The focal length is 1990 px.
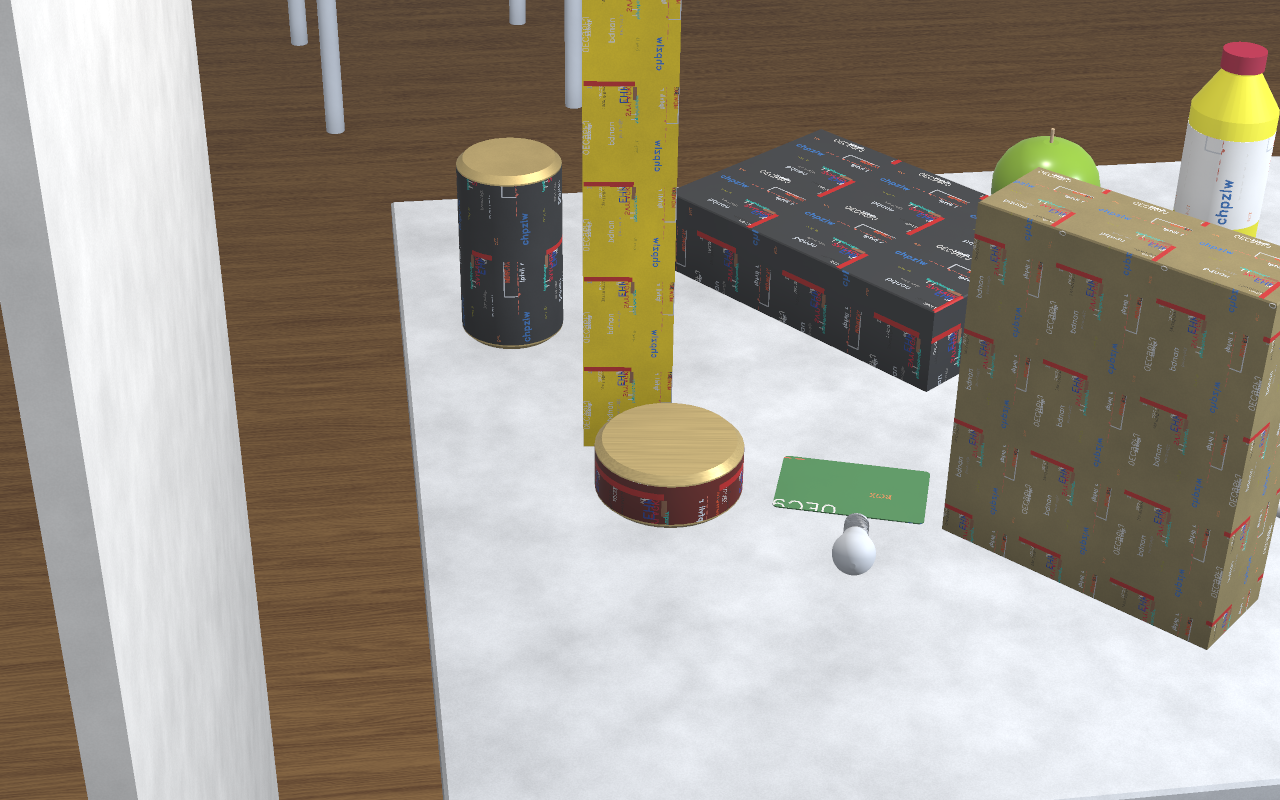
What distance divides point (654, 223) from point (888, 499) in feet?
0.680

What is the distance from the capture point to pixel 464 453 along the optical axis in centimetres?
117.3

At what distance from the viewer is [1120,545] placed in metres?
1.032

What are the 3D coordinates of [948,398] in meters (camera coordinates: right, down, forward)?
(0.191, -0.001, 1.233)

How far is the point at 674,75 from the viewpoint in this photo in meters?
1.058

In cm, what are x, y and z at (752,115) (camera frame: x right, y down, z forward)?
(17.7, -44.8, 312.9)

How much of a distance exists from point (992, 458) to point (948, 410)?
0.156 metres

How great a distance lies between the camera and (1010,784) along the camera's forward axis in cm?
93.5

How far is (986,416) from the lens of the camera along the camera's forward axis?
105.8 cm

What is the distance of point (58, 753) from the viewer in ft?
6.036

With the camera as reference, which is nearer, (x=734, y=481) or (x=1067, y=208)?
(x=1067, y=208)

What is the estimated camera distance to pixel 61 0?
76.3cm

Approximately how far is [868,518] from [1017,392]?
129 mm

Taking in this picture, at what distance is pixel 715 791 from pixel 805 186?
1.796ft

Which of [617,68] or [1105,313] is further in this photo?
[617,68]

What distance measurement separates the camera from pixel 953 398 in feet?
4.047

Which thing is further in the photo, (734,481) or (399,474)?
(399,474)
